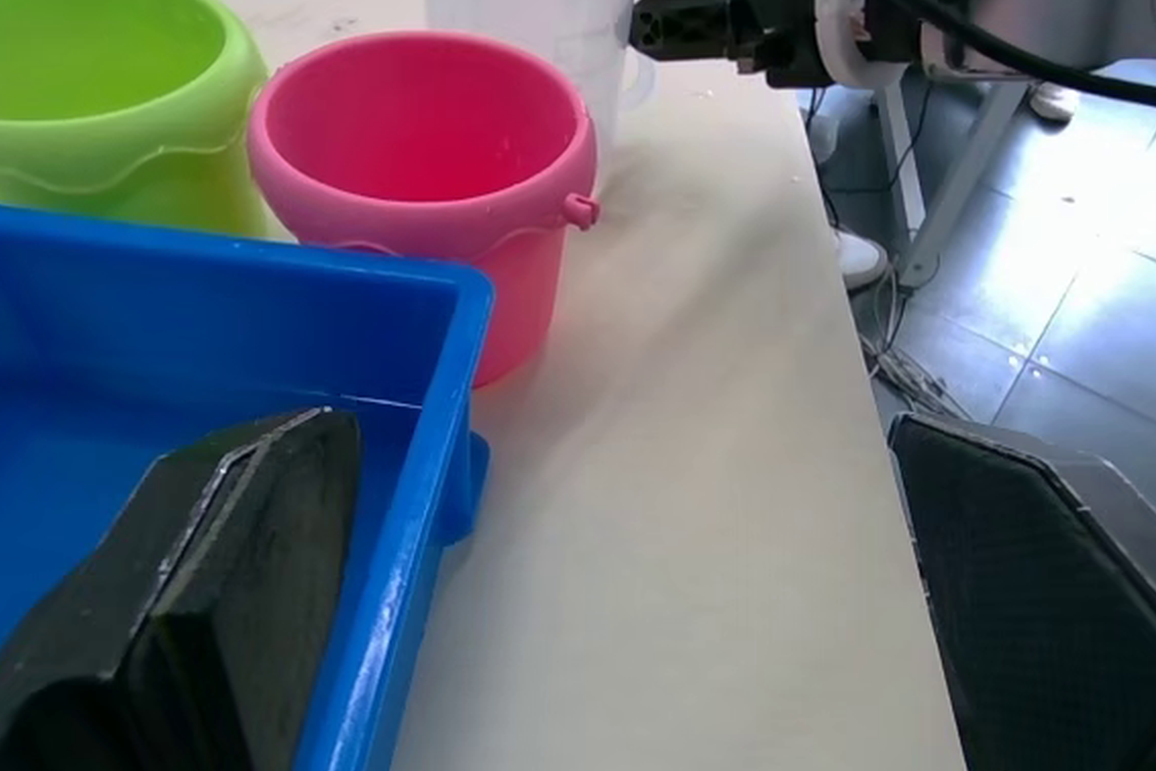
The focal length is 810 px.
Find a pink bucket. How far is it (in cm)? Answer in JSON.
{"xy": [423, 182], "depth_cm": 31.6}
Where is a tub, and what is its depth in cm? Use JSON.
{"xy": [370, 602], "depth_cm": 17.7}
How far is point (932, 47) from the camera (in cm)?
29.8
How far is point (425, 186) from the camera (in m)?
0.32
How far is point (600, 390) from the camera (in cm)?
32.7
